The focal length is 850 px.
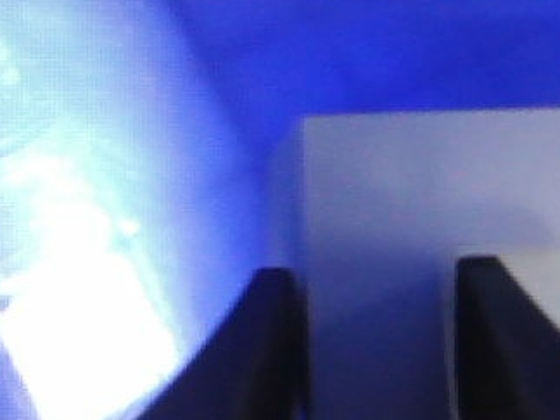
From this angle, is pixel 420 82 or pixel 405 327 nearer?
pixel 405 327

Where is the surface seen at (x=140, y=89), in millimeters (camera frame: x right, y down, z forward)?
(-33, -29, 205)

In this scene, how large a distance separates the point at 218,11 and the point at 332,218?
10.1 cm

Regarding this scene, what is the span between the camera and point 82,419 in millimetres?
195

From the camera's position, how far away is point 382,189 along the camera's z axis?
125mm

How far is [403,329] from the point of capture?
0.12m

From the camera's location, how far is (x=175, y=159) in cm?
20.3

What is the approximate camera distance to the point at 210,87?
0.21 m

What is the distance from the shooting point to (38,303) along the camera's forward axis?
19.7 centimetres

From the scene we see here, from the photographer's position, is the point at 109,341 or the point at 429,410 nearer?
the point at 429,410

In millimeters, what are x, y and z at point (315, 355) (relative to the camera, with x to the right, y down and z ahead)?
(5, 20, 122)

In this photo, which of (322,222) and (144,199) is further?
(144,199)

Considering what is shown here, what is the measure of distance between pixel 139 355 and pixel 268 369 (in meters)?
0.10

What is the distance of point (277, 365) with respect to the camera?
0.11m

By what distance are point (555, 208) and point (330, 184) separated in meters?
0.03

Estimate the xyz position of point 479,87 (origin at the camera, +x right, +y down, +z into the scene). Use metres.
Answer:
(0.050, -0.031, 0.210)

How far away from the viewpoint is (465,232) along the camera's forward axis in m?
0.12

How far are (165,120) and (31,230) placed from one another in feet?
0.12

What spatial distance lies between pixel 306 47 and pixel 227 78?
21 mm

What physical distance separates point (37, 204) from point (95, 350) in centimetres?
3.5

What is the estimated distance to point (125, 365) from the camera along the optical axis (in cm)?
19.7
